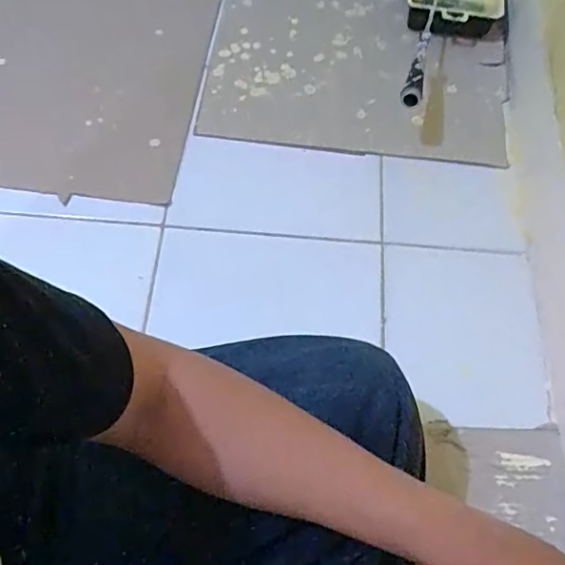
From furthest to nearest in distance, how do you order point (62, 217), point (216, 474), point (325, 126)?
point (325, 126) > point (62, 217) > point (216, 474)

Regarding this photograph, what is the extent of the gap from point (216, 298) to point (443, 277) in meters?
0.31

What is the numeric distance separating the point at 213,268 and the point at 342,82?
352mm

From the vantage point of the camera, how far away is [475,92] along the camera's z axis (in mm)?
837

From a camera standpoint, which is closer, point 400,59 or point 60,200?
point 60,200

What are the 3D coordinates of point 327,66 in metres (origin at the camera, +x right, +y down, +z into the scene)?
(0.069, -0.335, 0.842)

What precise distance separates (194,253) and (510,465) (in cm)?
47.3

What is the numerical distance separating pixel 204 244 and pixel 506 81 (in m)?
0.54

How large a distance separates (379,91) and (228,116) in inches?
9.29

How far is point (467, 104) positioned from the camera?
2.734 ft

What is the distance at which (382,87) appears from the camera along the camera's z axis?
0.83 meters

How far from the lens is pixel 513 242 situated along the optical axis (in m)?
0.73

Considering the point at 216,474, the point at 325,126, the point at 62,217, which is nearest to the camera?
the point at 216,474

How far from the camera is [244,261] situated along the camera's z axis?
2.421 feet

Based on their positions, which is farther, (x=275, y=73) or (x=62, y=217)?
(x=275, y=73)

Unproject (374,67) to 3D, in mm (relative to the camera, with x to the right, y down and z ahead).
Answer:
(143, -335, 847)

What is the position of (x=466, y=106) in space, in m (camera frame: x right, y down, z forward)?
(0.283, -0.271, 0.833)

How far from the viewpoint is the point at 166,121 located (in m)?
0.78

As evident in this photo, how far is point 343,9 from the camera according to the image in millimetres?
908

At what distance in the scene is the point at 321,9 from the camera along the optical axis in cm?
91.3

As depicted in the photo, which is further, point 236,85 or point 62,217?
point 236,85

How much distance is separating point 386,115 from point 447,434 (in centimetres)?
47.2

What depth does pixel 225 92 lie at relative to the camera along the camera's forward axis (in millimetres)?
800
